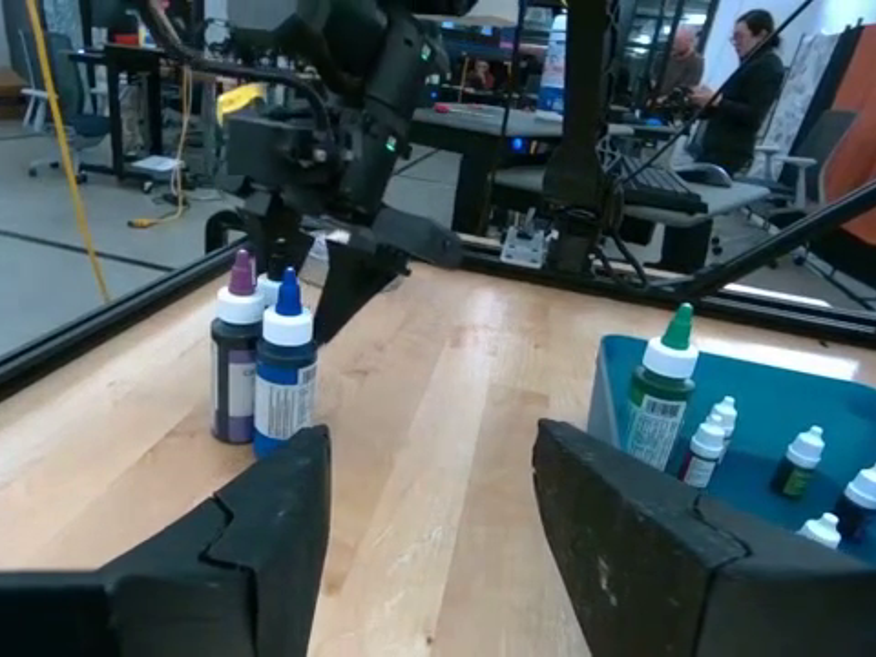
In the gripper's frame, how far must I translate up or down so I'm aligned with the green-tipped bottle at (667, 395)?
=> Down 8.8 centimetres.
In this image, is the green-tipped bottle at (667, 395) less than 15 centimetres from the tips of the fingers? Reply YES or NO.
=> NO.
